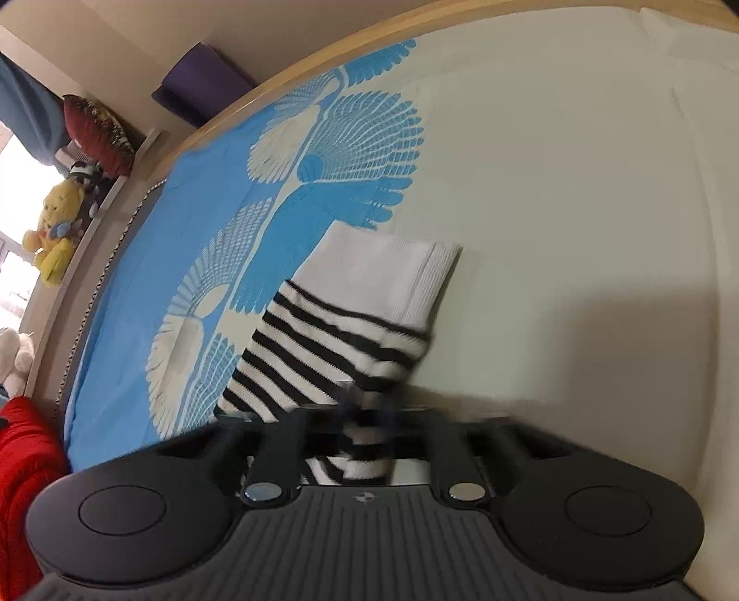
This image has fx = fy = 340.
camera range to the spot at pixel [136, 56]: 687 millimetres.
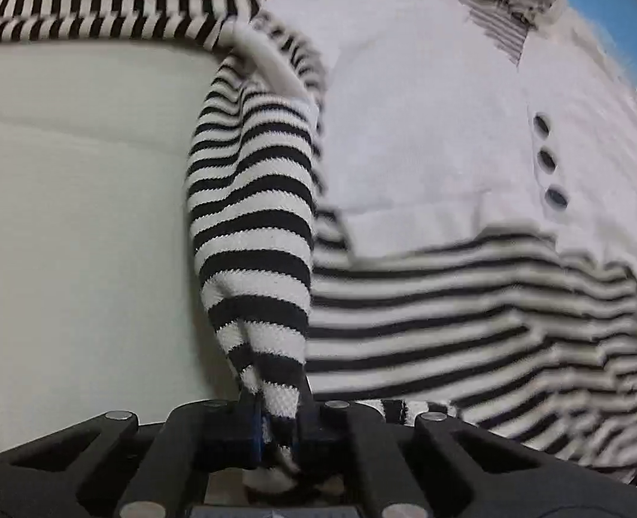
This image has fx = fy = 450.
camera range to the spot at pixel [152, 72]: 269 millimetres.
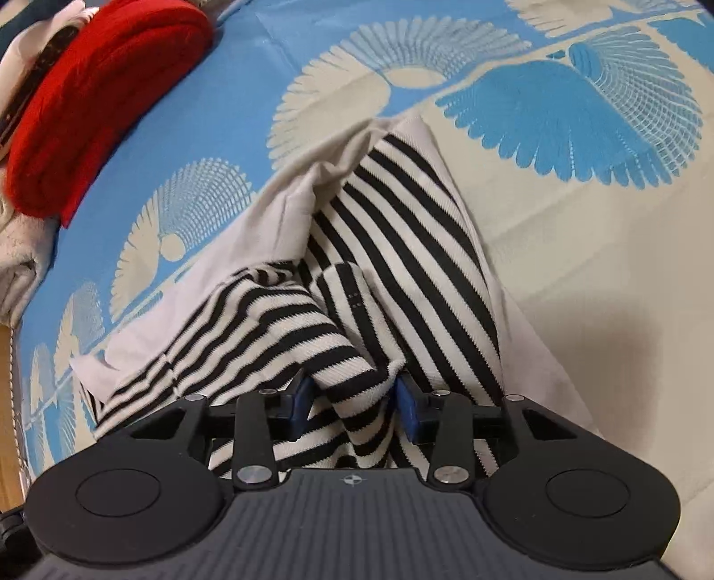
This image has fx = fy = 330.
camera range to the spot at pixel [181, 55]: 432 millimetres.
